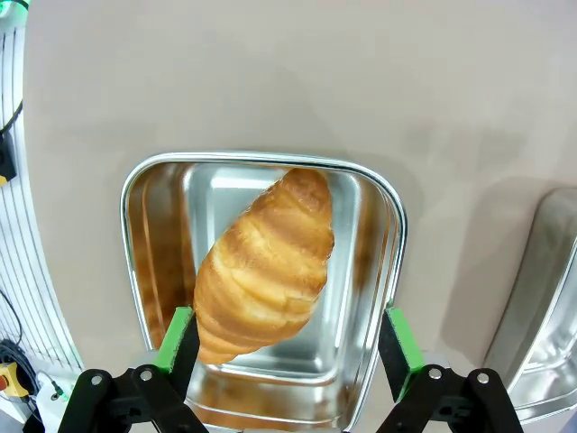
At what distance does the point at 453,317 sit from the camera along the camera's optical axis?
204 millimetres

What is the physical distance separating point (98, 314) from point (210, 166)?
0.563 ft

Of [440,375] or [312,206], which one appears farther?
[312,206]

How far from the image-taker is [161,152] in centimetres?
18.5

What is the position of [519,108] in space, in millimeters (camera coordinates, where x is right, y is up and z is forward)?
(137, 68, 152)

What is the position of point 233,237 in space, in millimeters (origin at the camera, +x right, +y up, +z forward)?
(-28, -8, 162)

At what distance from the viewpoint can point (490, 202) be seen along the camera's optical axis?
0.174 metres

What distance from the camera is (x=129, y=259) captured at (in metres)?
0.153

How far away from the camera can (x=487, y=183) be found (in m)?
0.170

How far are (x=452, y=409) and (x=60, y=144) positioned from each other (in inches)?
10.40

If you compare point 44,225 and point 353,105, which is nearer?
point 353,105

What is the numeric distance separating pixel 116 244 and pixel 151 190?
0.077 meters

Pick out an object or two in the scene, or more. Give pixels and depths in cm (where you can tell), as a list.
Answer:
- container (397, 226)
- croissant (266, 262): 15.6 cm

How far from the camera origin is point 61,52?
16.5 cm

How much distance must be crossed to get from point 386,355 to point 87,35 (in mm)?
248

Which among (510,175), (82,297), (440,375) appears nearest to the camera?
(440,375)

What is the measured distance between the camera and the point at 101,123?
0.181 metres

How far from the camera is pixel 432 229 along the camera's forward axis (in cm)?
18.4
